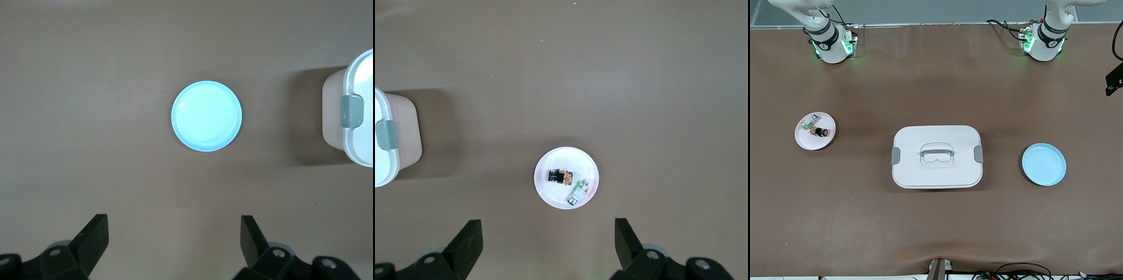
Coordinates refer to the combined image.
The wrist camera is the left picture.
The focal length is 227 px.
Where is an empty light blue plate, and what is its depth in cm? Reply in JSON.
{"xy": [207, 116], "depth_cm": 60.6}
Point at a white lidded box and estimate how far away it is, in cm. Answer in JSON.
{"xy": [361, 116], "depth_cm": 44.5}
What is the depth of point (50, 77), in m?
0.618
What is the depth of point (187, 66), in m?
0.600
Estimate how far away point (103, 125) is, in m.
0.630
